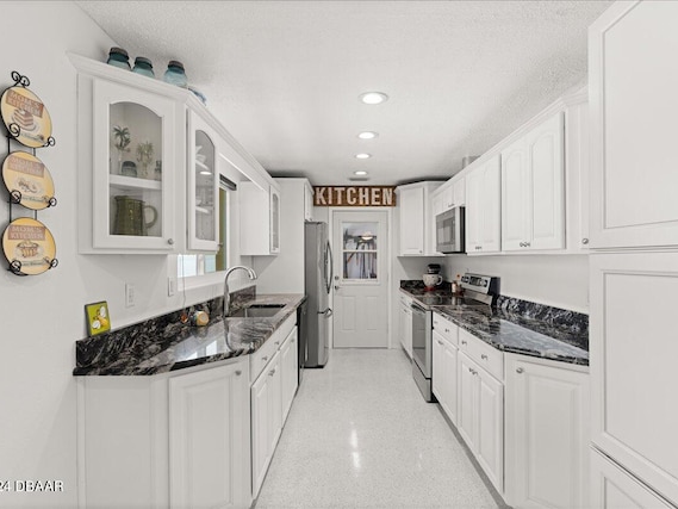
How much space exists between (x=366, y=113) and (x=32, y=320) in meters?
2.17

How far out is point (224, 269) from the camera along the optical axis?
3.46m

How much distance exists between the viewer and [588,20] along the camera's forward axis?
5.22 feet

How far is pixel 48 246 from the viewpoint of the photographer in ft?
4.61

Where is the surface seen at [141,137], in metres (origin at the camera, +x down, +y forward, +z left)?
(-0.52, 1.73, 0.88)

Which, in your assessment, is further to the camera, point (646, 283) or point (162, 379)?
point (162, 379)

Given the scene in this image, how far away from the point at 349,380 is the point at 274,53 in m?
3.27

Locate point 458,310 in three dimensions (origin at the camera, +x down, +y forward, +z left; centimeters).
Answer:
(47, 323, -101)

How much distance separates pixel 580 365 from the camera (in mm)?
1681

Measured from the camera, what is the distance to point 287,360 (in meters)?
3.04

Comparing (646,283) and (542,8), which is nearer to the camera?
(646,283)

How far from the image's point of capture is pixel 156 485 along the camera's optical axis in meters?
1.61

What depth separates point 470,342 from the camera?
2.44 meters

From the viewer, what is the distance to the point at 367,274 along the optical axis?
222 inches

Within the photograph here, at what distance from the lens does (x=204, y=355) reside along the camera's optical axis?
5.66ft

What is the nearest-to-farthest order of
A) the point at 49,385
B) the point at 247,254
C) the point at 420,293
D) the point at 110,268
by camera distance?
the point at 49,385
the point at 110,268
the point at 247,254
the point at 420,293

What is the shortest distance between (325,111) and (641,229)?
2.08 m

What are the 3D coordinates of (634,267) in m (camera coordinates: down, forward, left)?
(0.03, 0.98, -0.77)

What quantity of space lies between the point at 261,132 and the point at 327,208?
2.50m

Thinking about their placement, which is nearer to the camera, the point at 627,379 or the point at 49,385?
the point at 627,379

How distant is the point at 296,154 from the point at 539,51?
2398 millimetres

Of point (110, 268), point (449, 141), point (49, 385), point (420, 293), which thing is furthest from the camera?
point (420, 293)

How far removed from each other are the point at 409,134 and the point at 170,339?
7.53 feet
